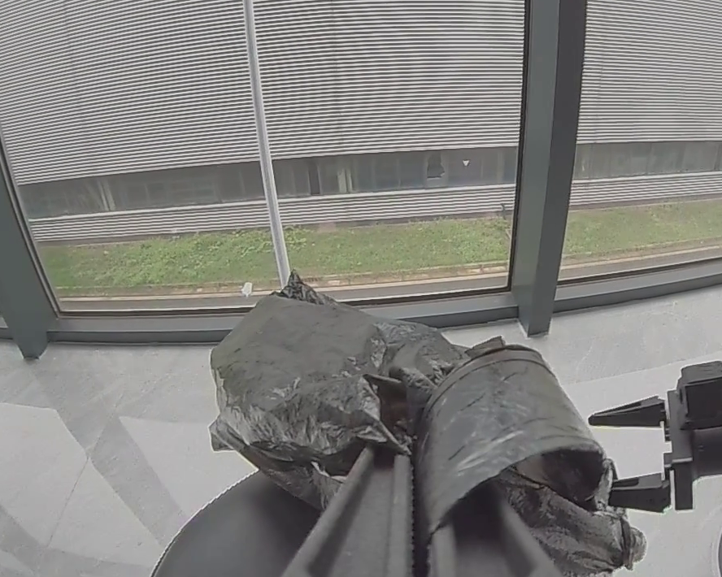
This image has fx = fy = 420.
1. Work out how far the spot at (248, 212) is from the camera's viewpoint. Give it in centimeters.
97.1
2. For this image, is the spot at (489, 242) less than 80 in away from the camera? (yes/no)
yes
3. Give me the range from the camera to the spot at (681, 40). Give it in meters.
0.730
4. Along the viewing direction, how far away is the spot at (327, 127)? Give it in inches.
34.0
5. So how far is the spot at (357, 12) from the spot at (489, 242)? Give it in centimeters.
63.4
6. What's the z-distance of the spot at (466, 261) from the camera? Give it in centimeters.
106.6
